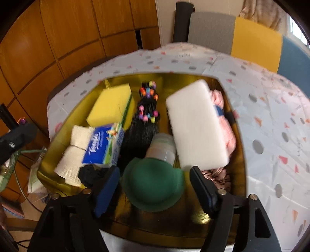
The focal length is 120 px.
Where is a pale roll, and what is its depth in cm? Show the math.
Pixel: (163, 147)
Edges: (150, 144), (175, 152)
Span in the image = sqrt((175 - 150)^2 + (152 - 144)^2) = 26 px
Physical span: about 3.3 cm
Depth = focal length * physical span / span in the image = 120 * 3.3 / 26 = 15.2 cm
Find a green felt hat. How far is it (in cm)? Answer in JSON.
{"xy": [153, 186], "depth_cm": 11.8}
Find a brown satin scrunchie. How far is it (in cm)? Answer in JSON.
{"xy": [217, 174], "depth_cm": 13.0}
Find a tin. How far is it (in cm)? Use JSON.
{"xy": [240, 174], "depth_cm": 9.7}
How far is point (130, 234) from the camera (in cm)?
10.7
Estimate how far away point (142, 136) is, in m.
0.164
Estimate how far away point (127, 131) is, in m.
0.184
